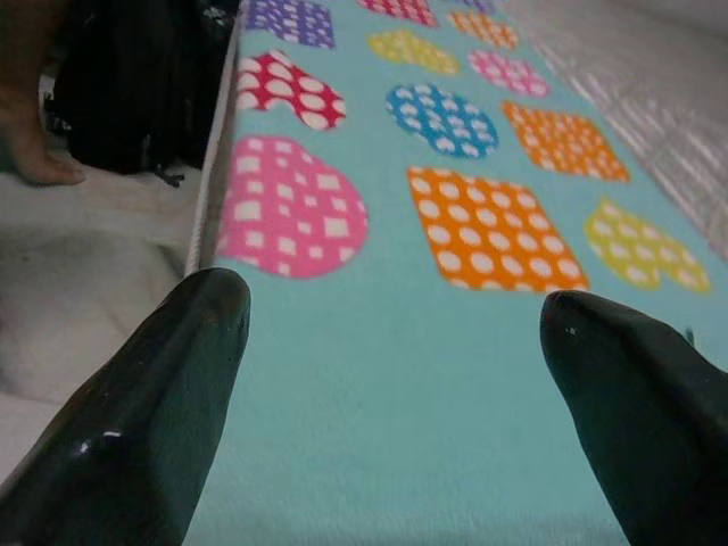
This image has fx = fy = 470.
Q1. Is the spot at pixel (180, 486) more than 10 centimeters from where the picture was taken?
A1. no

Q2. Camera-to-spot at pixel (1, 361) range? Roughly is fine.
A2. 65 centimeters

Q3. What is the distance between the spot at pixel (46, 110) and the spot at pixel (36, 127), measured point to point? Roughly is fine.
A3. 15 centimeters

Q4. What is the distance between the camera and the spot at pixel (55, 197)? Roughly is fine.
A4. 82 centimeters

Q5. Which sits in front relative to the camera, the spot at pixel (432, 347) or the spot at pixel (46, 110)?
A5. the spot at pixel (432, 347)

